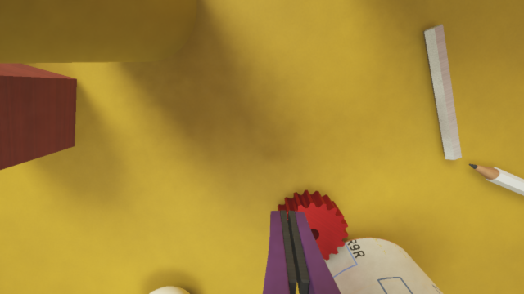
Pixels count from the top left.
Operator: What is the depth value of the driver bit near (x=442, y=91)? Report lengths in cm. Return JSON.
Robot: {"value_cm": 10.4}
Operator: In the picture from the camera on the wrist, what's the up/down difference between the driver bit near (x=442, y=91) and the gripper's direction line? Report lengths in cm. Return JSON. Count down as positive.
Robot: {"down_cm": -4.9}
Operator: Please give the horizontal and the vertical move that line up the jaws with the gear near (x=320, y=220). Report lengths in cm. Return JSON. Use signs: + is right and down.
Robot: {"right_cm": 2.2, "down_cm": 2.1}
